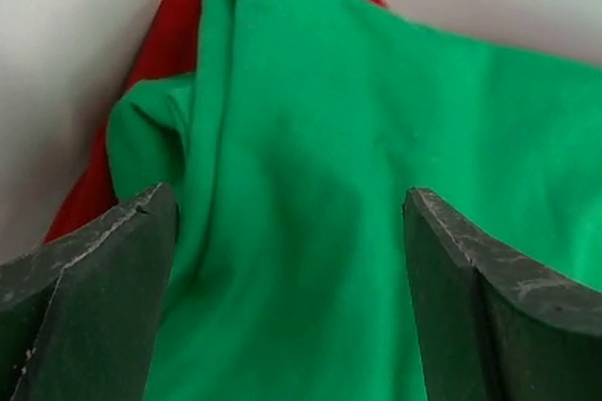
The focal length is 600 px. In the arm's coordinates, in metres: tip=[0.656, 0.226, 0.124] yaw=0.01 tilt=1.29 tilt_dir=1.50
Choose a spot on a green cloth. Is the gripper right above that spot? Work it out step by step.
Green cloth: pixel (325, 104)
Where the gripper would land: (275, 215)
Offset right in the image ~ 0.015 m
Offset up in the image ~ 0.037 m
Image right, in the arm's axes = (cos(yaw), sin(yaw)) = (cos(0.01), sin(0.01)) = (1.000, 0.010)
Image up, in the arm's axes = (-sin(yaw), cos(yaw)) = (-0.010, 1.000)
Move = offset right * image right + offset up * image up = 0.015 * (1.000, 0.010) + 0.037 * (-0.010, 1.000) = (0.015, 0.037) m
Target = tip + move = (0.656, 0.226) + (0.015, 0.037) = (0.671, 0.263) m
Distance to move = sqrt(0.015**2 + 0.037**2) = 0.040 m
Lined up (within 0.02 m)? 0.040 >= 0.02, so no
